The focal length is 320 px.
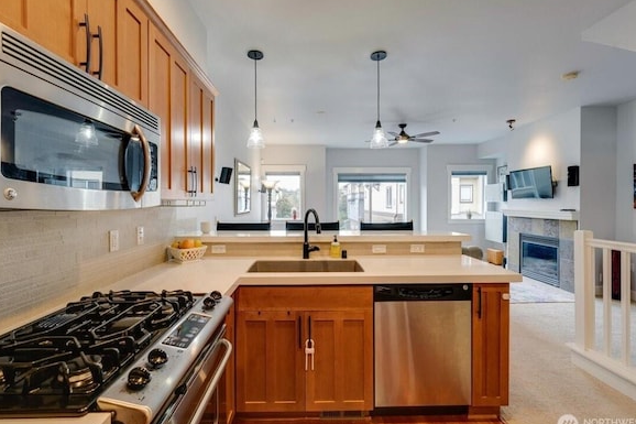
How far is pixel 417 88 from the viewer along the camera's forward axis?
155 inches

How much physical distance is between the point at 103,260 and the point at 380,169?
6.91m

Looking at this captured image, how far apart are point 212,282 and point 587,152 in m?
5.43

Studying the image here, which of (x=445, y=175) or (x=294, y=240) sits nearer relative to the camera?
(x=294, y=240)

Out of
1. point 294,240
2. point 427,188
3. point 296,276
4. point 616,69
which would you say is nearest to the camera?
point 296,276

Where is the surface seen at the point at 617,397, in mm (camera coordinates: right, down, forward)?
(2089, 1288, 2271)

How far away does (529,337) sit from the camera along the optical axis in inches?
128

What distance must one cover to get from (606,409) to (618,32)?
2659mm

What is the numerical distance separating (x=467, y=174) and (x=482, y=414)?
6602 mm

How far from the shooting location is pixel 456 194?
7.70 metres

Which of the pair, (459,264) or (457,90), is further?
(457,90)

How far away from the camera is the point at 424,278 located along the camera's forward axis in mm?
1859

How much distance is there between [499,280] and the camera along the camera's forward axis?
189 centimetres

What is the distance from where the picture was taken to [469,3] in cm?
227

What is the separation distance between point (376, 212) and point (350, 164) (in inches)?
55.1

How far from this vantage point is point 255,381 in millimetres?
1869

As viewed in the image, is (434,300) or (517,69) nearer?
(434,300)

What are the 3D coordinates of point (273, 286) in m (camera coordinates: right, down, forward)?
(-0.26, 0.44, 1.85)

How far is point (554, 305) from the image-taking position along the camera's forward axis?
13.8 ft

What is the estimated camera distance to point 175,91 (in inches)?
69.9

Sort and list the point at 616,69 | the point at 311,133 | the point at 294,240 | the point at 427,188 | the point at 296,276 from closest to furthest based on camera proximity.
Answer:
the point at 296,276 → the point at 294,240 → the point at 616,69 → the point at 311,133 → the point at 427,188

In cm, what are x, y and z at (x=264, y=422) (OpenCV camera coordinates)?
(-33, 128, 194)

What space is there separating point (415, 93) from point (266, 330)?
3510mm
